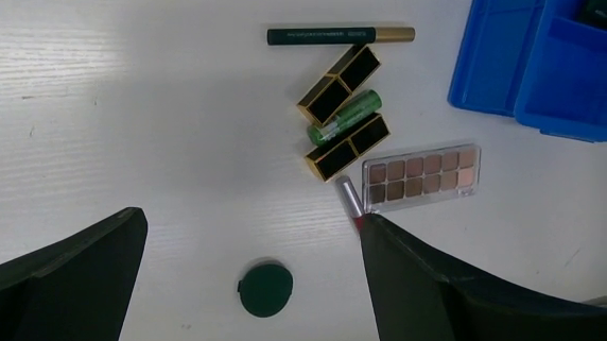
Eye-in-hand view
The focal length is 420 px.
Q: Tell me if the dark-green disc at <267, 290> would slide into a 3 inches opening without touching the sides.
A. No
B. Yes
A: B
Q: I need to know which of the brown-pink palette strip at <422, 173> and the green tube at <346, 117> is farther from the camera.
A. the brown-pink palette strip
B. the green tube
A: A
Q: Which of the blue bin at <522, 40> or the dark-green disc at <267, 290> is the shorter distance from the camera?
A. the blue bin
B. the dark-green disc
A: A
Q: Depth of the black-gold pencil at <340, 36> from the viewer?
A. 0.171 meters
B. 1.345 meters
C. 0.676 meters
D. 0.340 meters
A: D
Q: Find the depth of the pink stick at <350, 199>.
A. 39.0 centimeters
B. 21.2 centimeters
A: A
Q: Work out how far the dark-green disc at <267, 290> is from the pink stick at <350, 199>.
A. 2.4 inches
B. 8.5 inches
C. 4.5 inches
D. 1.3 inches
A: C
